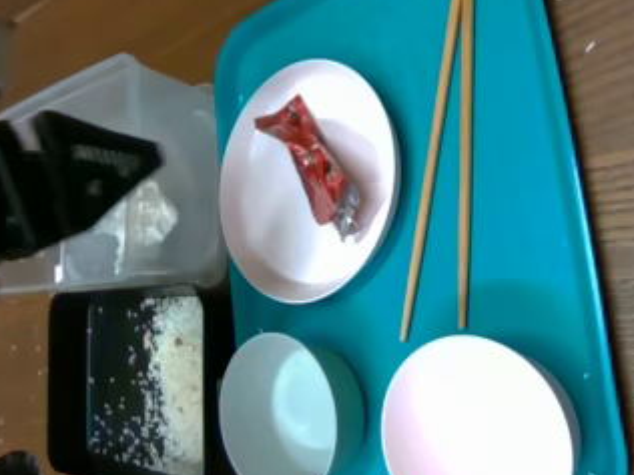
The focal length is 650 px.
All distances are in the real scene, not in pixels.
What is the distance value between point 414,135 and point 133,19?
416 millimetres

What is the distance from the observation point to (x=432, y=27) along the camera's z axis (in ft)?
1.472

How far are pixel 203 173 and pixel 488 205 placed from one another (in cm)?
26.6

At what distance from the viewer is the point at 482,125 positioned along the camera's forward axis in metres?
0.416

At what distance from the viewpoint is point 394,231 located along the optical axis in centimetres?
45.7

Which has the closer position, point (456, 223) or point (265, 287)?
point (456, 223)

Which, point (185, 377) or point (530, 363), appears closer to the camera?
point (530, 363)

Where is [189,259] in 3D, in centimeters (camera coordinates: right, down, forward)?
(-10.6, 1.9, 55.5)

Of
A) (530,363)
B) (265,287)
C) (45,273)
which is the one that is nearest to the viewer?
(530,363)

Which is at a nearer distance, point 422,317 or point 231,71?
point 422,317

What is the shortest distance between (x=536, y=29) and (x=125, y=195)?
26.2 centimetres

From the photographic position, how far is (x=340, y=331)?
48.4cm

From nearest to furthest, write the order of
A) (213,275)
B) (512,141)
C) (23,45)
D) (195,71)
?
(512,141) → (213,275) → (195,71) → (23,45)

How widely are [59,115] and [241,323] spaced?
0.255 m

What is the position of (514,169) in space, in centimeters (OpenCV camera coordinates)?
(12.3, -4.2, 39.9)

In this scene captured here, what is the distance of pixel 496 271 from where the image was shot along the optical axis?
0.402 meters

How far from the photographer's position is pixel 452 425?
1.282 ft

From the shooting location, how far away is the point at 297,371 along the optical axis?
0.502 m

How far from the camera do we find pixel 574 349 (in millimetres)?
365

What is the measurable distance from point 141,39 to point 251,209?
28.1cm

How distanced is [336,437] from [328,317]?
9.7cm

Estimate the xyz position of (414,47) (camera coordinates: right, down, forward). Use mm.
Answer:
(69, -134, 457)

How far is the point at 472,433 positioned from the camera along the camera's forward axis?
1.263 ft
